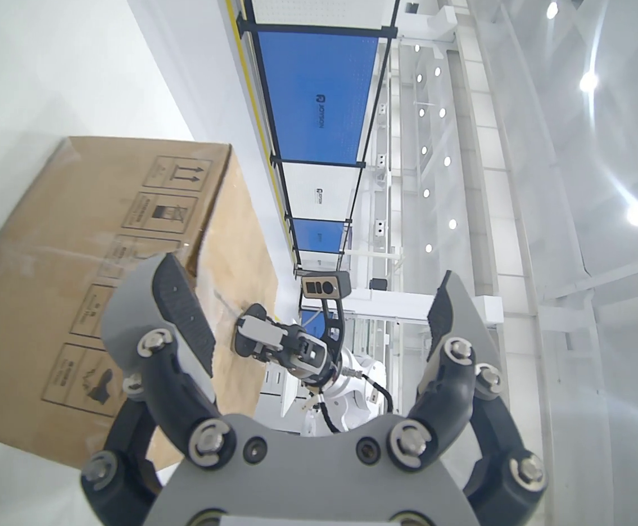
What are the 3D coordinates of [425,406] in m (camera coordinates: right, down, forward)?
(0.028, 0.038, 0.070)

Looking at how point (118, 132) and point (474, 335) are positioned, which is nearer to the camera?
point (474, 335)

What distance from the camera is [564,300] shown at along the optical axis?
13.446 feet

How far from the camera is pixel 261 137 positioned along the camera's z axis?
9.214ft

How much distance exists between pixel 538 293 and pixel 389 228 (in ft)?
10.612

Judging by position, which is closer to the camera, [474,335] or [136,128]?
[474,335]

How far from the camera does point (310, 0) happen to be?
174.7 cm

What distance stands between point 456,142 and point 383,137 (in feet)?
5.241

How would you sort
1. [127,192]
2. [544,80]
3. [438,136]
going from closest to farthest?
1. [127,192]
2. [544,80]
3. [438,136]

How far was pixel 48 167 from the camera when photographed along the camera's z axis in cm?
21.9

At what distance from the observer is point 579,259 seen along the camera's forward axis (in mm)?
3781

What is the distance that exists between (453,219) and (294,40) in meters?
5.026

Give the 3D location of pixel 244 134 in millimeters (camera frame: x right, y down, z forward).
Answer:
(-666, -1154, 2346)

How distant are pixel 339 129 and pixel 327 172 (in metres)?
0.705

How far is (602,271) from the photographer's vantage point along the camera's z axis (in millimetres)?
3448

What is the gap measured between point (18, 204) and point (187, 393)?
265 mm

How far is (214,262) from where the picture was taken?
0.719ft

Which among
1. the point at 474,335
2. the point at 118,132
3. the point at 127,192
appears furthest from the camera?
the point at 118,132

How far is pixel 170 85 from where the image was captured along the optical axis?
126.7cm

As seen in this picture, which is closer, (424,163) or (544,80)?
(544,80)

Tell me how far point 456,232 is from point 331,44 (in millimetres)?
4816

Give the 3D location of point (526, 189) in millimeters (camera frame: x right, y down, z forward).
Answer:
(3705, -1320, 4708)

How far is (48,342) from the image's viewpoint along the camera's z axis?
0.557 feet
